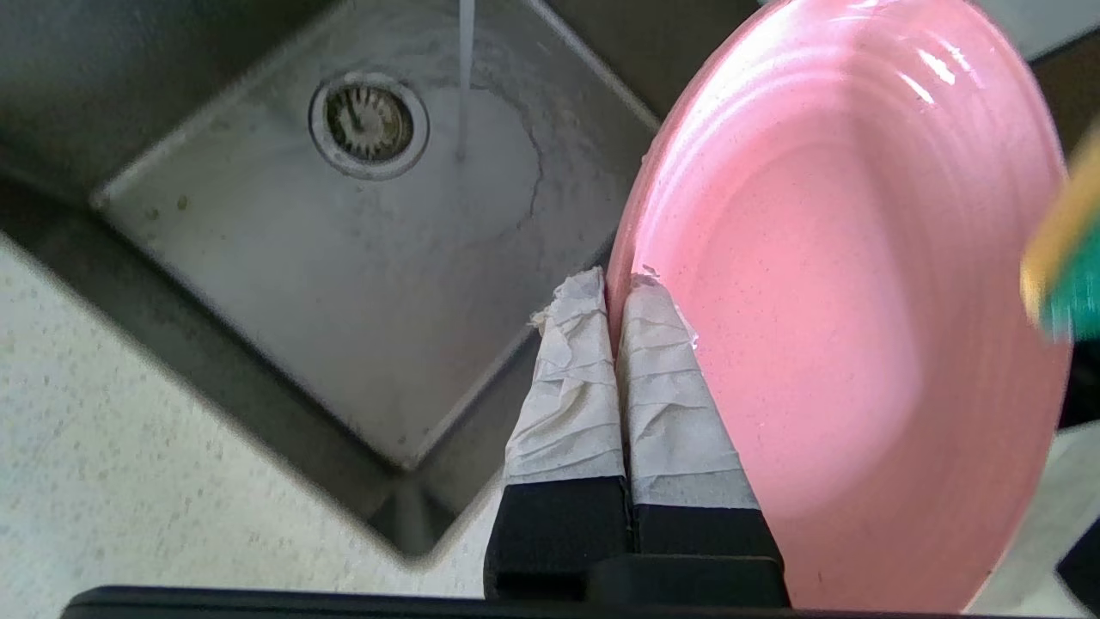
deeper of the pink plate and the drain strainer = drain strainer
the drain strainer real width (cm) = 11.5
